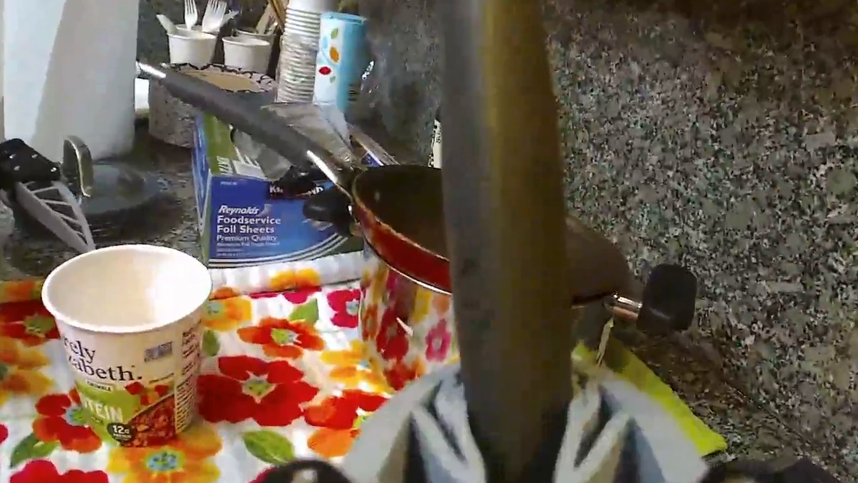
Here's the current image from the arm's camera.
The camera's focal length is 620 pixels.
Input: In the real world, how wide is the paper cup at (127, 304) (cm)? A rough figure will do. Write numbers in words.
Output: Seven centimetres
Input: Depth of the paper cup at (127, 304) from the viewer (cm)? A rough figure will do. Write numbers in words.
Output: Thirty-five centimetres
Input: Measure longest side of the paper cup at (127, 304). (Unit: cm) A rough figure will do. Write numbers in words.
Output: Eleven centimetres
